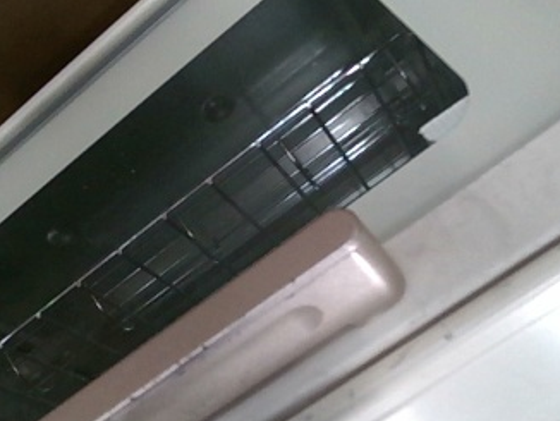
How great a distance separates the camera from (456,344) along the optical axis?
14.7 cm

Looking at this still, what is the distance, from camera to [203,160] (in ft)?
0.753

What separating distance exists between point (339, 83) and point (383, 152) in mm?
33

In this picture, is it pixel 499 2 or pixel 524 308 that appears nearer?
pixel 524 308

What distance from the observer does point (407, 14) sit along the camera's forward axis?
201 mm

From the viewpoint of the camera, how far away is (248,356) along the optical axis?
0.144 meters

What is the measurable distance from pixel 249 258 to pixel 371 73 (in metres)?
0.071

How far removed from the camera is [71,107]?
0.256m

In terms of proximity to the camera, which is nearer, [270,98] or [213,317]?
[213,317]

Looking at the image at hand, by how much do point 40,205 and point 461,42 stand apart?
0.503 ft

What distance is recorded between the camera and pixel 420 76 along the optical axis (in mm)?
189

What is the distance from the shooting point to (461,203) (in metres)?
0.160

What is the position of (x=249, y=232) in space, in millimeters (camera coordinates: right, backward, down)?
(-11, -228, 8)

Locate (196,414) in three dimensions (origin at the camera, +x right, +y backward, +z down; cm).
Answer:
(-2.0, -15.3, 4.8)

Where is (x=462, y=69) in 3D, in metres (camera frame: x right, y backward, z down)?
(0.047, -0.182, -0.036)

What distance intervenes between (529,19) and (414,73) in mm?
30

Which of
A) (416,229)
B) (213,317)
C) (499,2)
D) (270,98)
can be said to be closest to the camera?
(213,317)

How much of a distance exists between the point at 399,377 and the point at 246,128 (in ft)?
0.351

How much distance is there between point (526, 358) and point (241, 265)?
9.6cm

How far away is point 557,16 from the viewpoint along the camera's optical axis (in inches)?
6.97

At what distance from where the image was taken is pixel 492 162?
0.164 meters

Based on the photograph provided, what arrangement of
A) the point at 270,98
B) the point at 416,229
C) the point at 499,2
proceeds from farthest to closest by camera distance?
the point at 270,98
the point at 499,2
the point at 416,229

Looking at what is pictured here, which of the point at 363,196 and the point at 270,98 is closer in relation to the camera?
the point at 363,196
